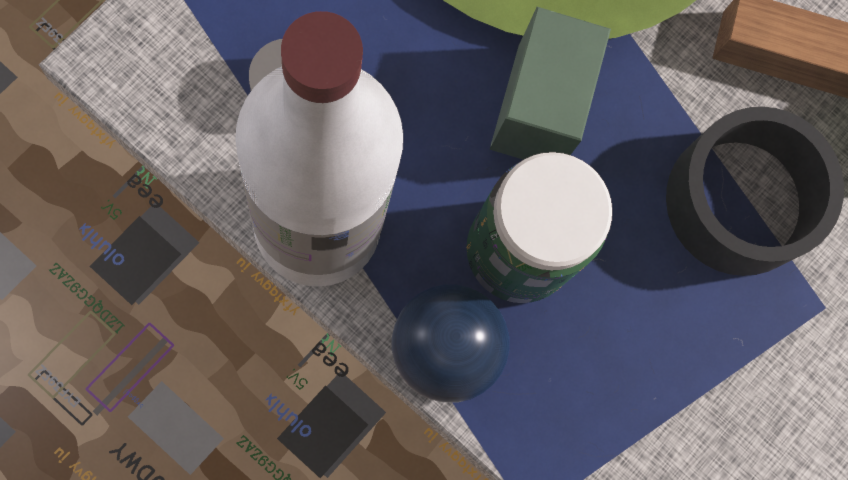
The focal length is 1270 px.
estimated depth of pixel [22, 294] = 134 cm
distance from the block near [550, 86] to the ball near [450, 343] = 16 cm
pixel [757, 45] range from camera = 77 cm
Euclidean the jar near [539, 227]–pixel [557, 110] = 9 cm
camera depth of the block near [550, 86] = 72 cm
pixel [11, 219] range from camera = 135 cm
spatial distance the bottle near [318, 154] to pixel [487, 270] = 21 cm
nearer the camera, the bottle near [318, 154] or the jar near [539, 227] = The bottle
